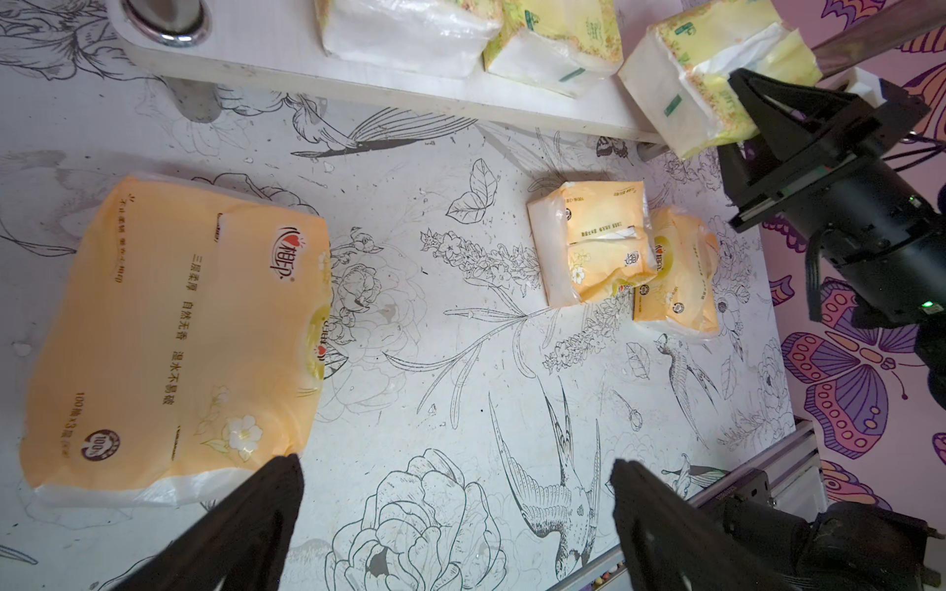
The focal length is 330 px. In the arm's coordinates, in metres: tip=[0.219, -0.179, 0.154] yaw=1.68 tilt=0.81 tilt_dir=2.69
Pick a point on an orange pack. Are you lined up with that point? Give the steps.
Orange pack: at (174, 332)
Spot straight below the gripper: (352, 410)
Error right in the image ≈ -0.088 m
Error up in the image ≈ 0.043 m
Image right, in the arm's axes = (cos(yaw), sin(yaw)) = (cos(1.68), sin(1.68)) = (-0.109, 0.994)
Image up, in the arm's axes = (-sin(yaw), cos(yaw)) = (-0.994, -0.109)
Move = error right × image right + error up × image up = -0.088 × (-0.109, 0.994) + 0.043 × (-0.994, -0.109) = (-0.033, -0.092) m
Target = tip + move = (0.219, -0.179) + (-0.033, -0.092) = (0.186, -0.271) m
Length of the move = √((-0.033)² + (-0.092)²) = 0.098 m
Lined up (within 0.02 m)? 0.098 ≥ 0.02, so no
